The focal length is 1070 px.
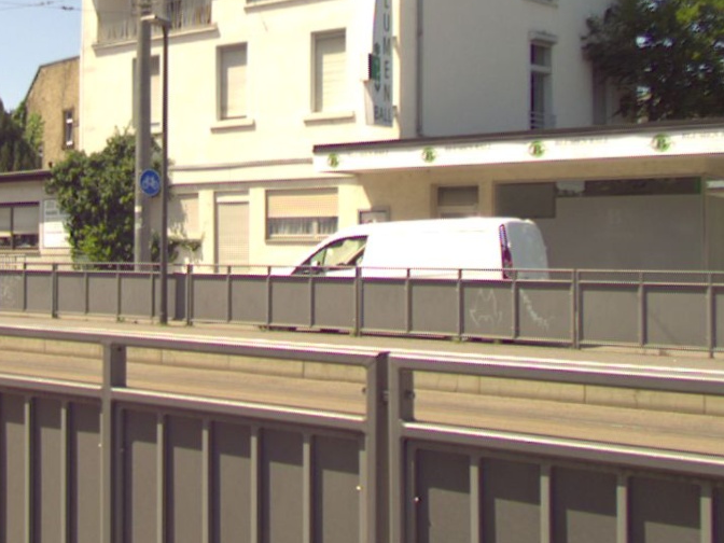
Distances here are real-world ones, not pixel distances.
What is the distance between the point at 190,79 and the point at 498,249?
15883 mm

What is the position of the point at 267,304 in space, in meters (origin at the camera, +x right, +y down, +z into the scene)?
(-1.36, 0.46, 15.56)

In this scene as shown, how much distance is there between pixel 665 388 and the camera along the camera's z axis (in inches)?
410

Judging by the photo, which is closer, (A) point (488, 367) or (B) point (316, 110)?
(A) point (488, 367)

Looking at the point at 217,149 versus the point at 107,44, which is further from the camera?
the point at 107,44

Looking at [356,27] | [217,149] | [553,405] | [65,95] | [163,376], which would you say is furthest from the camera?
[65,95]

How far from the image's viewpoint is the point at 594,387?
10.7 metres

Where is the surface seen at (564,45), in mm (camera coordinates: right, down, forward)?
(5430, -6125, 31593)

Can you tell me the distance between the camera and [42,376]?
479 inches

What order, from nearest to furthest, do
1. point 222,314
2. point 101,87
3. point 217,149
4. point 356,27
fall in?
point 222,314, point 356,27, point 217,149, point 101,87

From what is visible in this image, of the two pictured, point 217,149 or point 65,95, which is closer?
point 217,149

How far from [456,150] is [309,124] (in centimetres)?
540

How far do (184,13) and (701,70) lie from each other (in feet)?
46.2

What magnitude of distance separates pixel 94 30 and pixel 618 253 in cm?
1621

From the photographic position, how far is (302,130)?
27958 millimetres

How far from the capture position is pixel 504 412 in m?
10.2

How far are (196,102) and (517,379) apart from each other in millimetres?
20166

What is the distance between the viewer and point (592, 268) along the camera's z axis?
16.2 metres

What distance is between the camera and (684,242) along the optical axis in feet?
78.6

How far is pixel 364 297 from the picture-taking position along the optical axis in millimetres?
14829

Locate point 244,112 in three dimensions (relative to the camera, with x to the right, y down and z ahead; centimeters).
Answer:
(-317, -417, 2897)

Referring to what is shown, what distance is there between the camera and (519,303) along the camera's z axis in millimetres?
13896

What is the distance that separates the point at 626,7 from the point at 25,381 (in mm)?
23407
